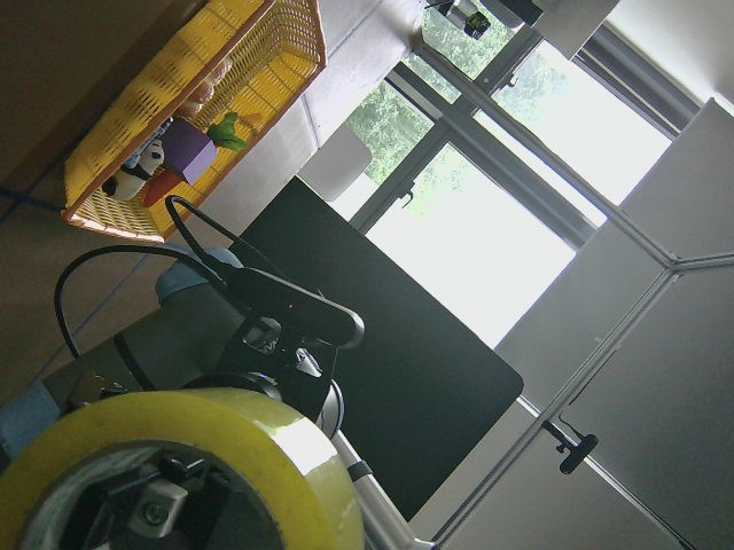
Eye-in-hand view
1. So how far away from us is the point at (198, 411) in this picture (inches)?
about 7.2 in
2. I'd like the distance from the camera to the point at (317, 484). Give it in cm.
about 18.1 cm
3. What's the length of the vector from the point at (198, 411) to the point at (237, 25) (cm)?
about 53.5 cm
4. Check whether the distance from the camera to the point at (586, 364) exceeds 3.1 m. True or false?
false
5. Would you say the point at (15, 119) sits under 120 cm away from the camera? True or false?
true
